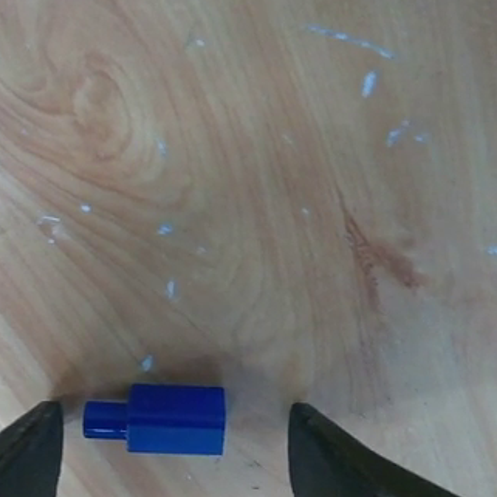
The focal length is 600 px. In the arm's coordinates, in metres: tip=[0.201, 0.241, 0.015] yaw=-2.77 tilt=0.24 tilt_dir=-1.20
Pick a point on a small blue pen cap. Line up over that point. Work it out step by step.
Small blue pen cap: pixel (160, 418)
Going straight down, the gripper lands at: (153, 414)
Gap right in the image ≈ 0.002 m
Gap up in the image ≈ 0.006 m
Image right, in the arm's axes = (cos(yaw), sin(yaw)) = (cos(-2.77), sin(-2.77)) = (-0.932, -0.363)
Image up, in the arm's axes = (-sin(yaw), cos(yaw)) = (0.363, -0.932)
Move = gap right × image right + gap up × image up = 0.002 × (-0.932, -0.363) + 0.006 × (0.363, -0.932) = (0.000, -0.006) m
Target = tip + move = (0.201, 0.241) + (0.000, -0.006) = (0.201, 0.235) m
Distance to move = √(0.000² + (-0.006)²) = 0.006 m
Lined up to begin with (within 0.02 m)? 0.006 < 0.02, so yes
